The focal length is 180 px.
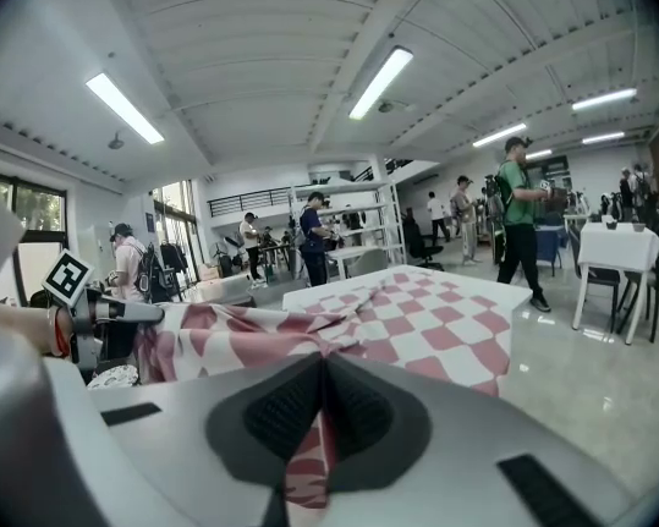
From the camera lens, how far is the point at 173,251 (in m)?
3.829

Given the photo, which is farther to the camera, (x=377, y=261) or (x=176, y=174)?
(x=176, y=174)

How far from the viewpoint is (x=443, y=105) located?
7.363 feet

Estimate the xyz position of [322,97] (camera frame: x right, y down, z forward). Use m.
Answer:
(-0.098, -2.260, 1.991)

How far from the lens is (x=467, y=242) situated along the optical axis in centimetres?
310.2

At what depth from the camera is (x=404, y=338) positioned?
0.403 m

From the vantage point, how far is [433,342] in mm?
357

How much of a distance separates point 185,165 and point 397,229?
4418mm

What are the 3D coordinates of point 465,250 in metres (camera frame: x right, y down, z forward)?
(2.700, -0.265, 3.177)

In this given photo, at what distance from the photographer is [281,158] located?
10.470 ft

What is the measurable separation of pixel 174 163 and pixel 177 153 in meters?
0.344

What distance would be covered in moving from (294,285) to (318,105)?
126.28 inches

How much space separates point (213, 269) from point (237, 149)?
15.317 feet

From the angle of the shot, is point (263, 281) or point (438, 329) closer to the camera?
point (438, 329)

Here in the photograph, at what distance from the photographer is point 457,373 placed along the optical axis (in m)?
0.258

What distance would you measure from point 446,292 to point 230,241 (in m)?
4.222

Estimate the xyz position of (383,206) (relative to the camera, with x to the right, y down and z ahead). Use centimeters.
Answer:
(106.9, -114.2, 348.3)

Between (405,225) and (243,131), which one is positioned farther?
(405,225)

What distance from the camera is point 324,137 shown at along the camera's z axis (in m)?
3.143

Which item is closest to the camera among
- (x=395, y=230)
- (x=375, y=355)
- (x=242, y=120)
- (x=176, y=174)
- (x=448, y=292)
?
(x=375, y=355)

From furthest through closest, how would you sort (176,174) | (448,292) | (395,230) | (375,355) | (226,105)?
1. (395,230)
2. (176,174)
3. (226,105)
4. (448,292)
5. (375,355)

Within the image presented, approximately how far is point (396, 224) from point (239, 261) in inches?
257.49

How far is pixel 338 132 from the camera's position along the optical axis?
9.976 ft
